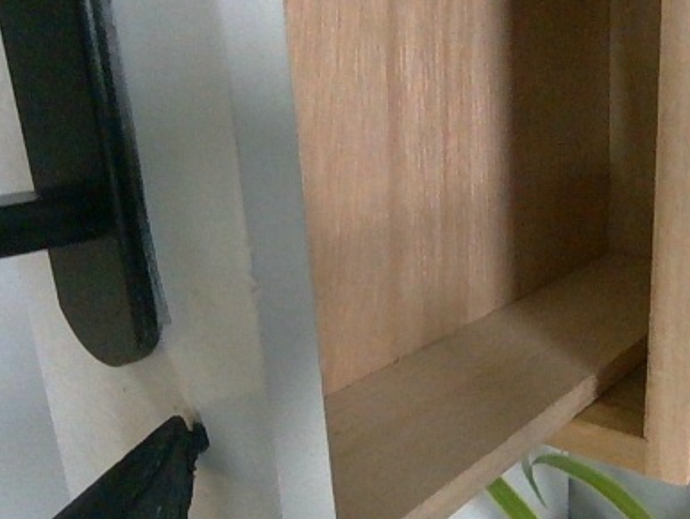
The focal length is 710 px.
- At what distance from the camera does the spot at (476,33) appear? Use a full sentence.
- From the viewpoint of this photo, the spot at (476,33) is 21.2 cm away.
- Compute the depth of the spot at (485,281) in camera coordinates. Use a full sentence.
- Seen from the camera, the spot at (485,281) lies at a depth of 23.0 cm.
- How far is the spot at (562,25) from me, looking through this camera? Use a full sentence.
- The scene depth at the spot at (562,25) is 24.6 cm.
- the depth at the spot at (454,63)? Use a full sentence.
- From where the picture was taken, the spot at (454,63) is about 20.7 cm away.
